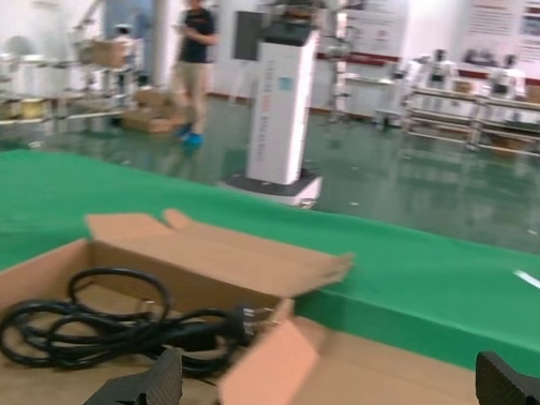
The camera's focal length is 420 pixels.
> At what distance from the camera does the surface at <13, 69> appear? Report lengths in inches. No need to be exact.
167 inches.
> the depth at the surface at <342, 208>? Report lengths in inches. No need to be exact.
123 inches.
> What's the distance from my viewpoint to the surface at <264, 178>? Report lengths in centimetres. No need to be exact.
264 centimetres.
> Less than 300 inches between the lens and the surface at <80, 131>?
Yes.
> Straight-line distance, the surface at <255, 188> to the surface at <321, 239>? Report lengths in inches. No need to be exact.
75 inches.
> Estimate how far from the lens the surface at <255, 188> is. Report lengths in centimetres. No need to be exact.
254 centimetres.
